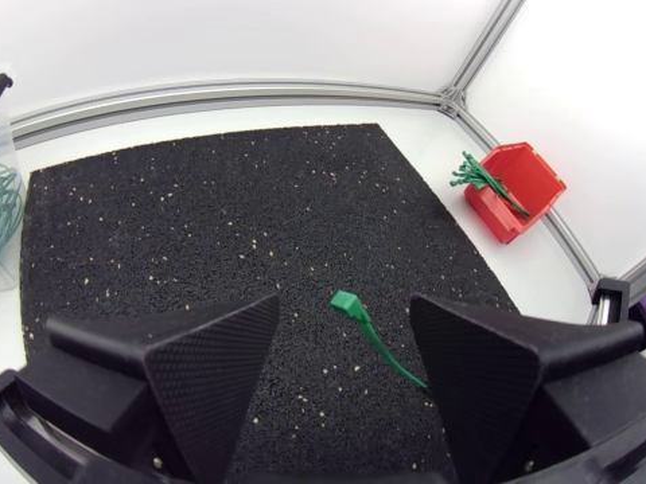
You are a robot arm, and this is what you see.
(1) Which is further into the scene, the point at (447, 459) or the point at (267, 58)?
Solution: the point at (267, 58)
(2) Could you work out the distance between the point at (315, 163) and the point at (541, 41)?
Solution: 670 mm
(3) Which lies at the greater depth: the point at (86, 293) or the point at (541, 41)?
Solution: the point at (541, 41)
